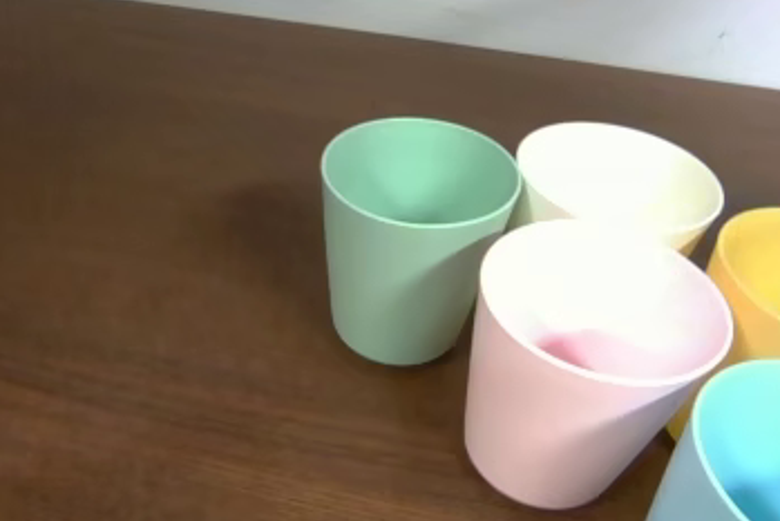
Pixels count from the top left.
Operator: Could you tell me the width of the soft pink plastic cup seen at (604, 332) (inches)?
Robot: 3.9 inches.
